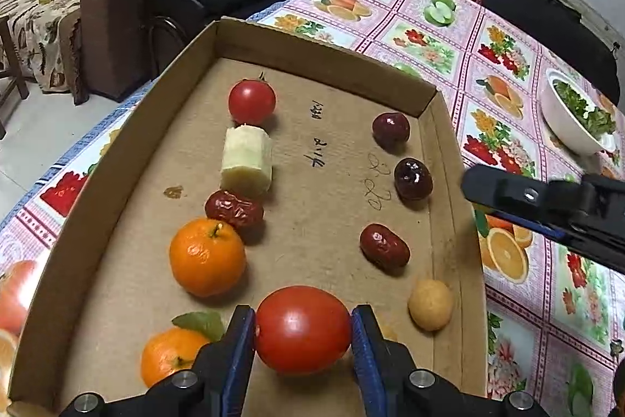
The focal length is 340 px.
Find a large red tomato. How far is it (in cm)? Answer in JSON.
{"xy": [303, 329], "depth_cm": 10.5}
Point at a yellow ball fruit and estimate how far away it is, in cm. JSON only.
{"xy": [429, 304], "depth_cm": 16.8}
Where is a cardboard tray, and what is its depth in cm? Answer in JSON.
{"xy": [111, 197], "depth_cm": 16.1}
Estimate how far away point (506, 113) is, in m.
0.346
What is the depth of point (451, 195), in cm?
21.6
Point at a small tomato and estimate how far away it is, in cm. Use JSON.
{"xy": [252, 101], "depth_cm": 20.8}
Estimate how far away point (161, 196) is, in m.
0.184
